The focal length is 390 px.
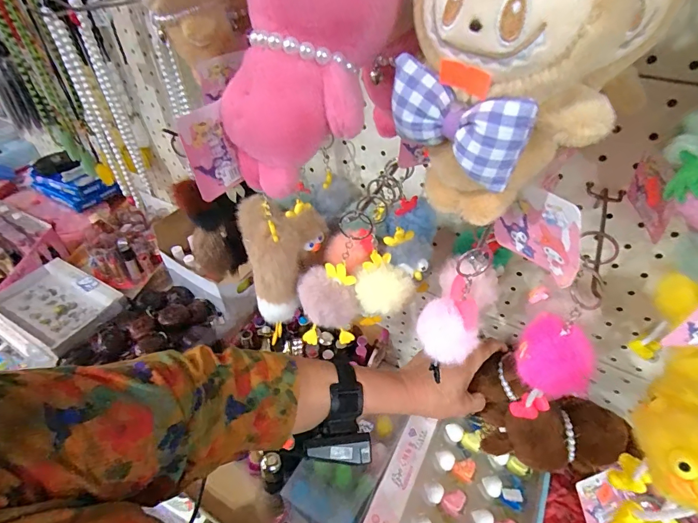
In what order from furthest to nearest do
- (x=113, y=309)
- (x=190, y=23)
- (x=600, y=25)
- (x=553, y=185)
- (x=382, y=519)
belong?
1. (x=113, y=309)
2. (x=382, y=519)
3. (x=553, y=185)
4. (x=190, y=23)
5. (x=600, y=25)

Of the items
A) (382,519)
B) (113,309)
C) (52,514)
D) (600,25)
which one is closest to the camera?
(600,25)

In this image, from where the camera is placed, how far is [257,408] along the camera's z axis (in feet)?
1.185

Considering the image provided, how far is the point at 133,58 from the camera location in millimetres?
539

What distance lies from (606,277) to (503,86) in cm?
30.6

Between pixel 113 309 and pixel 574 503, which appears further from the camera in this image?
pixel 113 309

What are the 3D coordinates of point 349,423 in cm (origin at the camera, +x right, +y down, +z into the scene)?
(0.1, 17.1, 41.2)

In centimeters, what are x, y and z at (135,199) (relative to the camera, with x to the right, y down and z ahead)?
(-27.2, -7.9, 50.0)

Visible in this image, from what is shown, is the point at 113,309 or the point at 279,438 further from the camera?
the point at 113,309

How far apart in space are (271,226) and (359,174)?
145 millimetres

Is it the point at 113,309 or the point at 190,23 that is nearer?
the point at 190,23

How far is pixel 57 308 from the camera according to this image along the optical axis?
62.0 cm

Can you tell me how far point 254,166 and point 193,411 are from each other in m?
0.208

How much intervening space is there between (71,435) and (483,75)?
291 millimetres

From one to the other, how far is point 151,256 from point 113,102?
0.280 metres

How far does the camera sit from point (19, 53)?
1.769 ft

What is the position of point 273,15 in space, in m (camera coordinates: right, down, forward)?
(-0.034, -0.111, 0.176)

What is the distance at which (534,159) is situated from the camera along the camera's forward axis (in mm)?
188

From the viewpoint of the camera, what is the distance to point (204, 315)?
0.607 meters

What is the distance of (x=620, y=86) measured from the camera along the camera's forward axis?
0.285 m

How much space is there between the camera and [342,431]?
1.330 feet

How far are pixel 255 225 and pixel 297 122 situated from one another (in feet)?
0.709

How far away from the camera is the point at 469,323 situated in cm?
31.9
